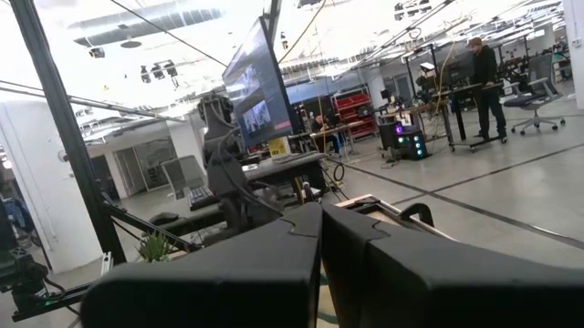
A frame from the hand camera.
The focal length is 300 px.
Question: Can you tell how far the spot at pixel (193, 71) is from the camera?
(A) 938 cm
(B) 474 cm
(C) 1319 cm
(D) 667 cm
Answer: (B) 474 cm

Question: Let me know the depth of the spot at pixel (196, 209).
(A) 66 cm
(B) 20 cm
(C) 119 cm
(D) 37 cm
Answer: (C) 119 cm

Question: Which is the more faraway one, the spot at pixel (66, 227) or the spot at pixel (531, 209)?
(A) the spot at pixel (66, 227)
(B) the spot at pixel (531, 209)
Answer: (A) the spot at pixel (66, 227)

